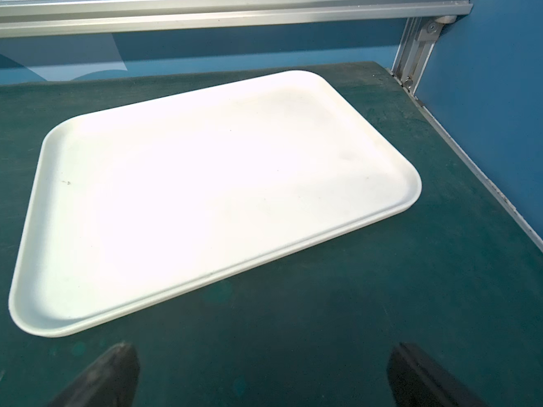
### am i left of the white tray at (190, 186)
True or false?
False.

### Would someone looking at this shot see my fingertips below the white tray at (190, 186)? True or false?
True.

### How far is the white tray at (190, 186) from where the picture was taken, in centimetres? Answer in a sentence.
The white tray at (190, 186) lies at roughly 25.8 centimetres from the camera.

